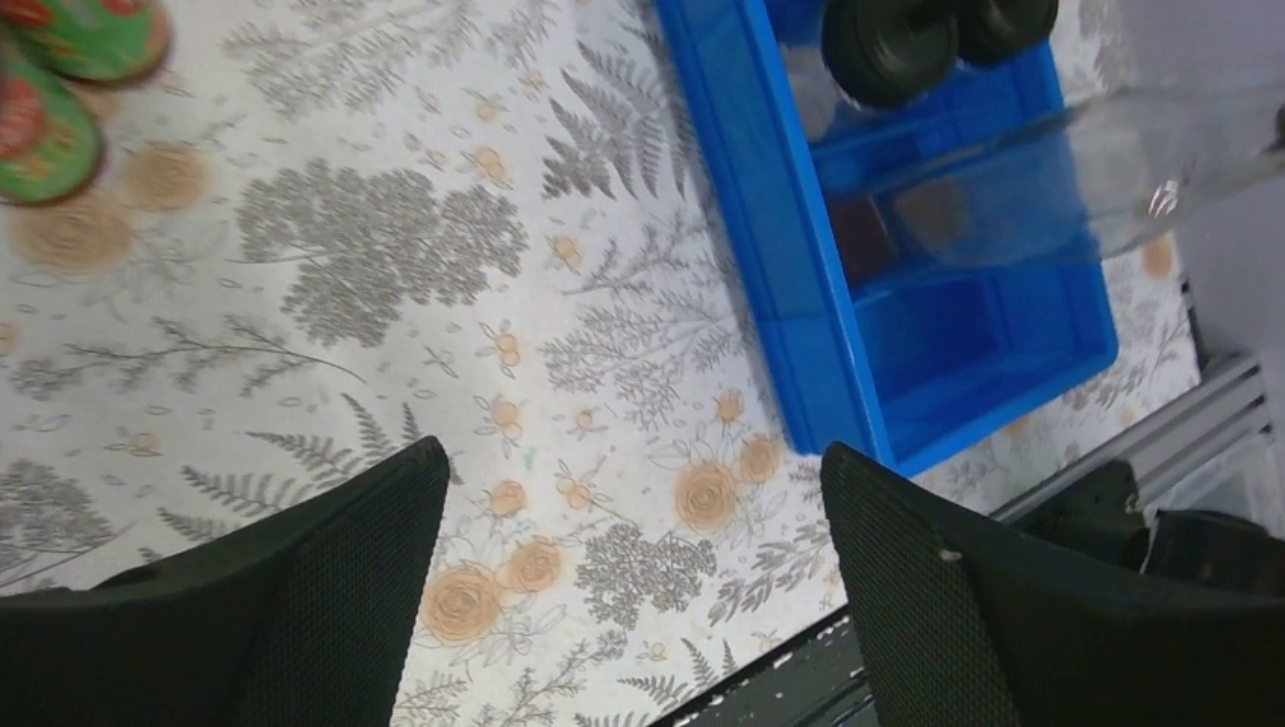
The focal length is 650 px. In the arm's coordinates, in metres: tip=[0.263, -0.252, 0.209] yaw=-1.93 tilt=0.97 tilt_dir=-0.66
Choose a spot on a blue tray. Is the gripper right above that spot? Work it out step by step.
Blue tray: pixel (917, 356)
Spot straight below the gripper: (483, 418)
Error right in the picture ~ 0.286 m
Error up in the picture ~ 0.037 m
Picture right, in the arm's axes = (cos(yaw), sin(yaw)) = (cos(-1.93), sin(-1.93)) = (-0.352, -0.936)
Picture up, in the arm's axes = (-sin(yaw), cos(yaw)) = (0.936, -0.352)
Move = error right * picture right + error up * picture up = 0.286 * (-0.352, -0.936) + 0.037 * (0.936, -0.352) = (-0.066, -0.281) m
Target = tip + move = (0.263, -0.252) + (-0.066, -0.281) = (0.197, -0.533) m
Distance to move = sqrt((-0.066)**2 + (-0.281)**2) = 0.289 m
Lined up (within 0.02 m)? 0.289 >= 0.02, so no
